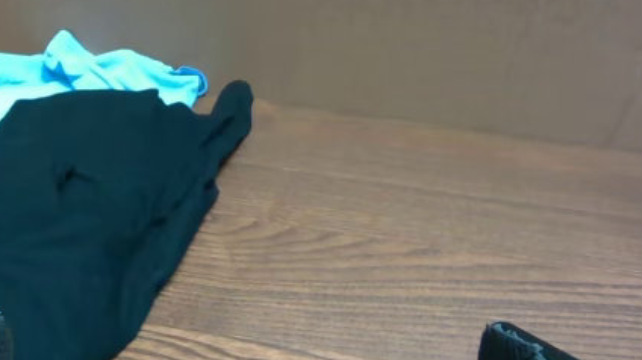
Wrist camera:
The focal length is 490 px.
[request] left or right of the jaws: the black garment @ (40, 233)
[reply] left
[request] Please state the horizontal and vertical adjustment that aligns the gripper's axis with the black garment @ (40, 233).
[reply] left: 0.133 metres; down: 0.105 metres
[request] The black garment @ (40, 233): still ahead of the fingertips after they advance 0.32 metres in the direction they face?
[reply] no
